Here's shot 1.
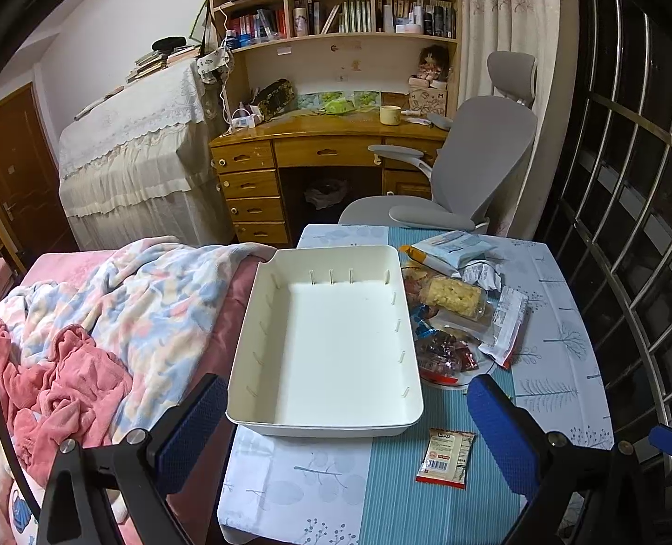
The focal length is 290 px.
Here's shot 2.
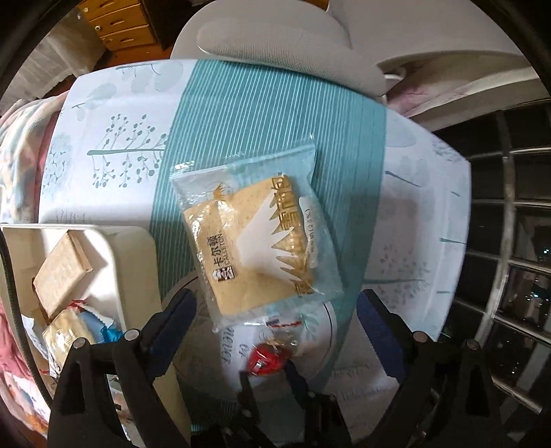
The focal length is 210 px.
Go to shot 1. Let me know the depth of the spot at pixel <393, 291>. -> 52.0 cm.
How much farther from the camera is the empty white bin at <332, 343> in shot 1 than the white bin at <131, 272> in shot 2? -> 34.6 cm.
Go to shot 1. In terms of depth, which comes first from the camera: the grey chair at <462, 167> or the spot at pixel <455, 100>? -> The grey chair at <462, 167>.
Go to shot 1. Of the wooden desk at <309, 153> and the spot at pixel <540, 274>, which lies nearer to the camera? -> The spot at pixel <540, 274>.
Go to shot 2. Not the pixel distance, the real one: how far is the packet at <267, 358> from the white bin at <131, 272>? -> 15.7 cm.
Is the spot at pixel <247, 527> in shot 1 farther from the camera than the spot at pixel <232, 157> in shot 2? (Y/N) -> Y.
